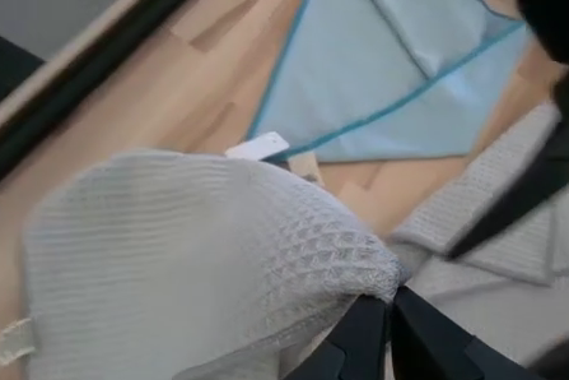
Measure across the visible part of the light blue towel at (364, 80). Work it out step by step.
Actual size ≈ 25.4 cm
Opposite edges: (271, 80), (507, 80)
Size in pixels = 507 - 271 = 236 px
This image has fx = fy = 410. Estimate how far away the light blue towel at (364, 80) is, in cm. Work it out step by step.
Depth = focal length · actual size / size in pixels = 410 · 25.4 / 236 = 44.1 cm
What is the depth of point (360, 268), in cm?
10.5
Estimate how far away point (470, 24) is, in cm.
45.5
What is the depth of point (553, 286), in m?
0.401
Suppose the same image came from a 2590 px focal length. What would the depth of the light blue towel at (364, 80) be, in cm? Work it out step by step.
Depth = focal length · actual size / size in pixels = 2590 · 25.4 / 236 = 278.8 cm
